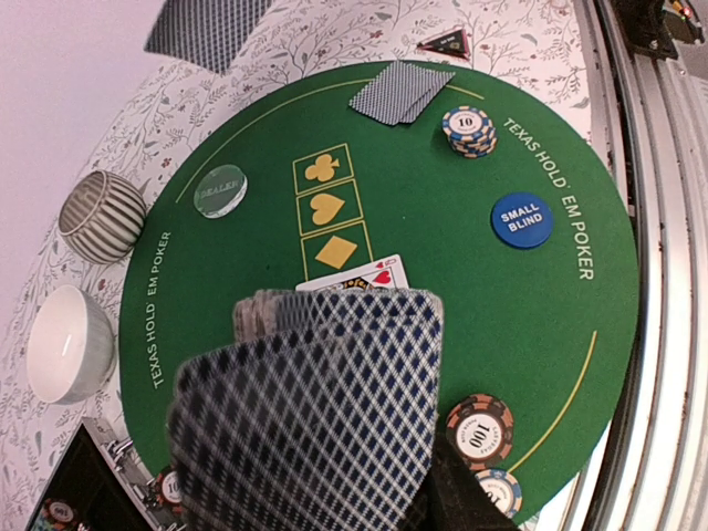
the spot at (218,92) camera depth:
465 mm
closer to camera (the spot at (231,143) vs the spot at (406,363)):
the spot at (406,363)
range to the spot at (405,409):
68 mm
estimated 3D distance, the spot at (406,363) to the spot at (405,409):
9 mm
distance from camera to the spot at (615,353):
207 mm
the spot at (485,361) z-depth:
233 mm
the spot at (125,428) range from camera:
287 mm
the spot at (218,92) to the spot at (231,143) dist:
128 mm
